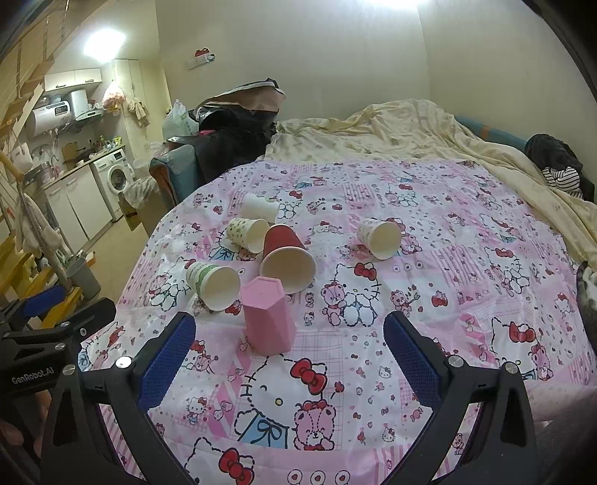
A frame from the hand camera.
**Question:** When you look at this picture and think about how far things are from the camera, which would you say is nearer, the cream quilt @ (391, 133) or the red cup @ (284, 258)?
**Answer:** the red cup

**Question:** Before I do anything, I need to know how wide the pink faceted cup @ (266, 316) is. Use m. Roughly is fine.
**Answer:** 0.05 metres

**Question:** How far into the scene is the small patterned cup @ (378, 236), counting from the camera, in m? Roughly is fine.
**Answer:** 0.37 metres

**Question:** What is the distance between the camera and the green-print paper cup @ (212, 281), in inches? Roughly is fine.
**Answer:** 13 inches

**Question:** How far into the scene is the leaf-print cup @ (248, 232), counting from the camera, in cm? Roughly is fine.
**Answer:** 43 centimetres

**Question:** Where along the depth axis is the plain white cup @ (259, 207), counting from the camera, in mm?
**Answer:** 524 millimetres

